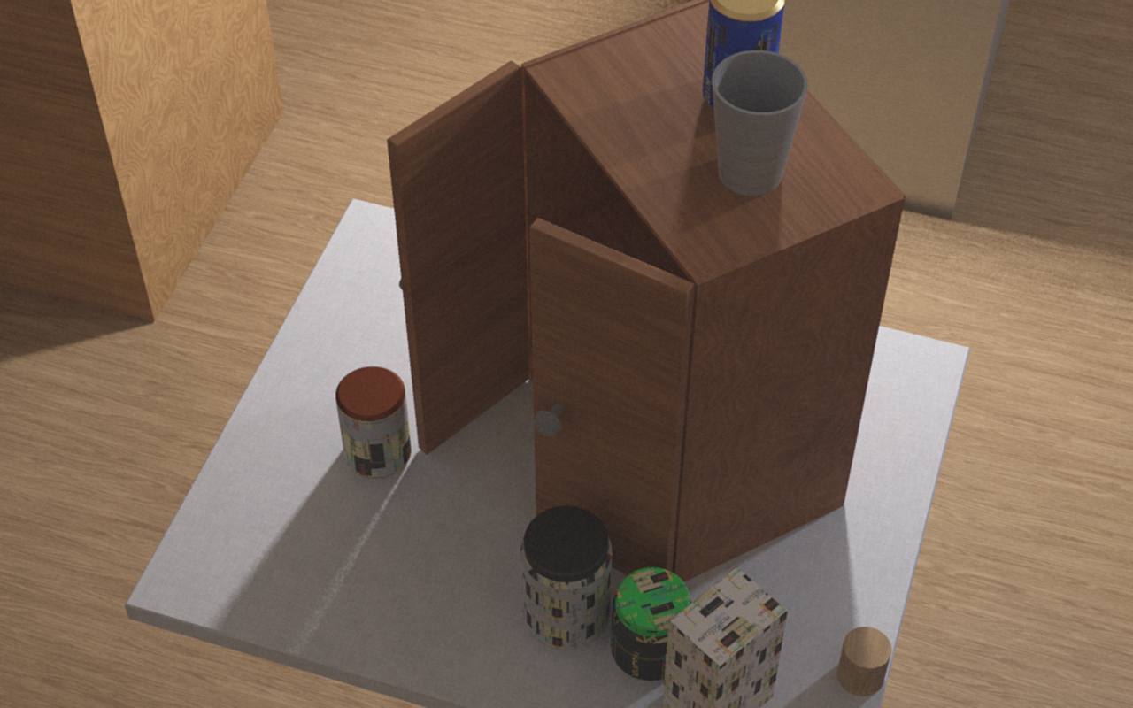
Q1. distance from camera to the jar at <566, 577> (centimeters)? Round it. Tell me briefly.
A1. 179 cm from the camera.

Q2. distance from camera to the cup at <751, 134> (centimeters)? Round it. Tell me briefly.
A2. 158 cm from the camera.

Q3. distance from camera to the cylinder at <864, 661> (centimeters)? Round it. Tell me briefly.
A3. 182 cm from the camera.

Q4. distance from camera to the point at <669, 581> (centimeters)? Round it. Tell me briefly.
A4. 183 cm from the camera.

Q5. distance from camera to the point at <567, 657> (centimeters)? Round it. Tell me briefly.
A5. 189 cm from the camera.

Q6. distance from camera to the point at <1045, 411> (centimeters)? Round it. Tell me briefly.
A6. 288 cm from the camera.

